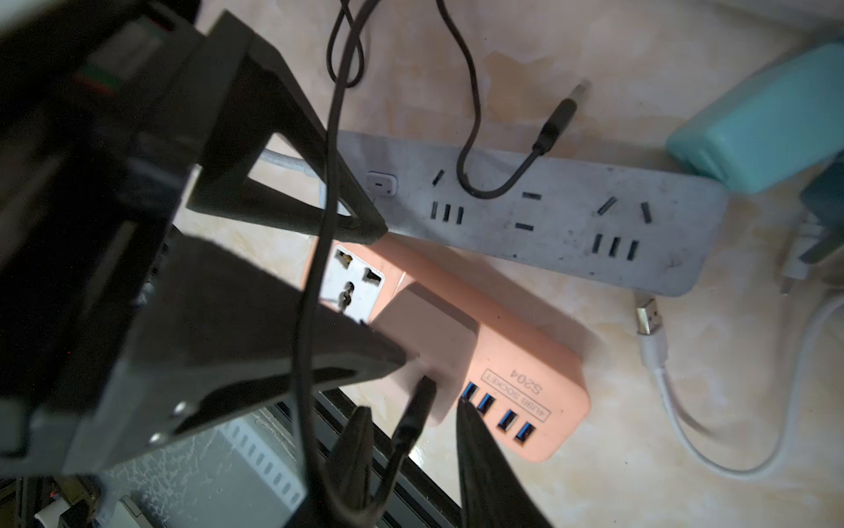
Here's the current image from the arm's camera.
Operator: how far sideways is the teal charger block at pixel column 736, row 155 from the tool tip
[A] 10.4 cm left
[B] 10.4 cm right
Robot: B
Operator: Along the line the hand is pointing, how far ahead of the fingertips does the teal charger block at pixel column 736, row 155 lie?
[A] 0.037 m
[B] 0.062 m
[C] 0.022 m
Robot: A
